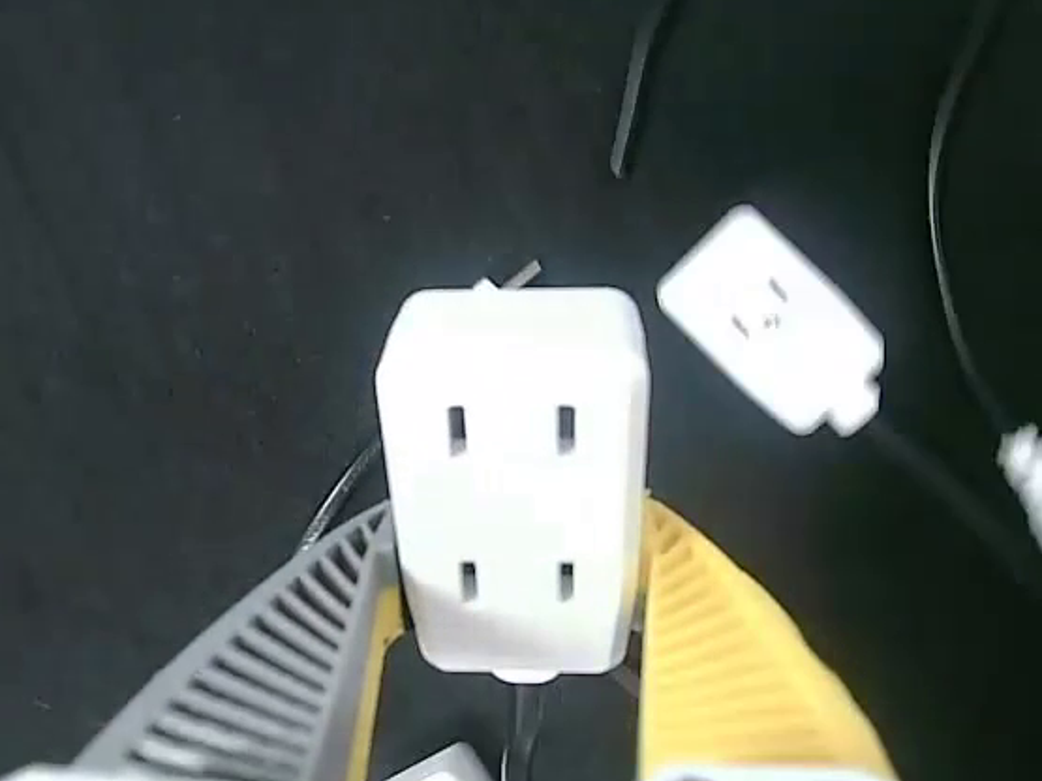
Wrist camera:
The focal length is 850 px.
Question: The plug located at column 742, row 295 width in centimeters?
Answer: around 3.0 cm

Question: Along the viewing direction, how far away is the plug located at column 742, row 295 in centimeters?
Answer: around 19.6 cm

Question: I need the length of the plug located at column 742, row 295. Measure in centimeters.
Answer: around 5.8 cm

